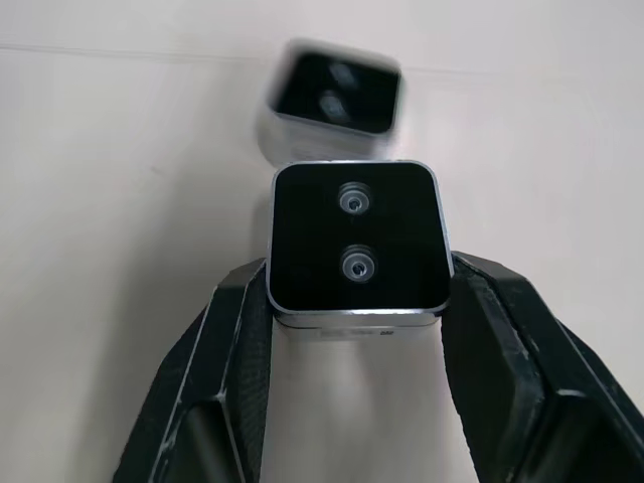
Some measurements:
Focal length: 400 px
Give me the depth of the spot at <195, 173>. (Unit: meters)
0.142
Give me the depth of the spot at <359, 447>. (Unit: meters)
0.099
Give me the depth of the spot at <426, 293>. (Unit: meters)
0.088
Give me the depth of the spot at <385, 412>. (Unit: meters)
0.102
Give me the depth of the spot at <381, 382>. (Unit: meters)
0.104
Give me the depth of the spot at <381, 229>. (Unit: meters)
0.096
